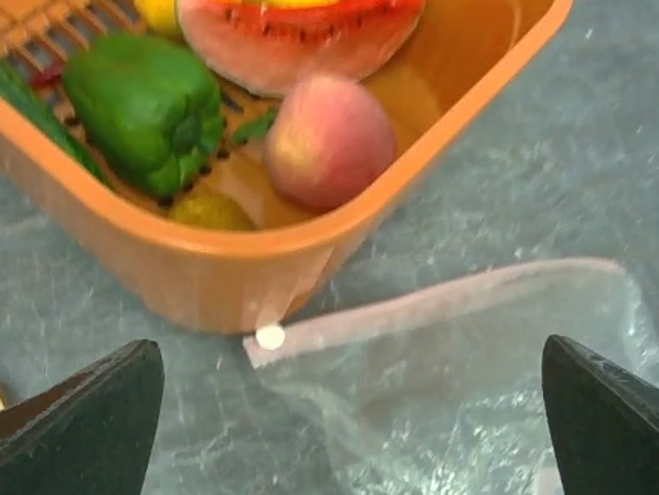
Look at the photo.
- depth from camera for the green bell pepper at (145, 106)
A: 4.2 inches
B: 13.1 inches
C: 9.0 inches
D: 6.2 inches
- B
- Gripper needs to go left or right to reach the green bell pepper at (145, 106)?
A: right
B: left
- B
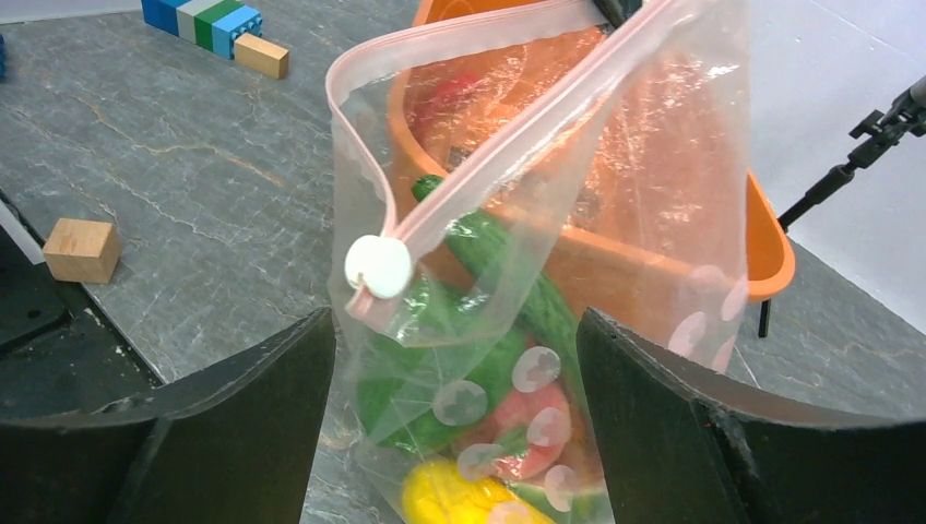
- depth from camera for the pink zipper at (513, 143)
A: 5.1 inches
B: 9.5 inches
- A
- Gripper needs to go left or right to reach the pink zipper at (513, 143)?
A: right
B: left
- A
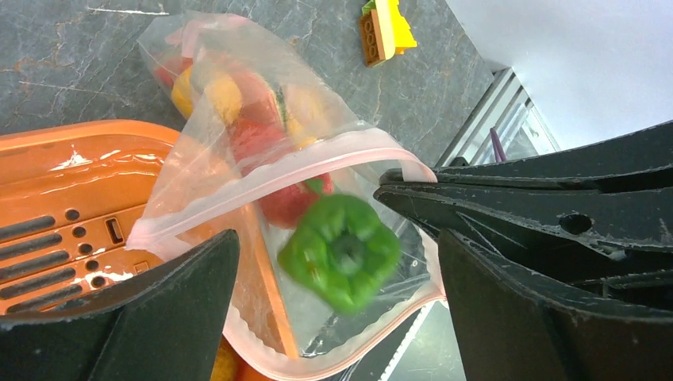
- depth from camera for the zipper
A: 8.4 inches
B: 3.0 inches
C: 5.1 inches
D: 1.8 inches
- C
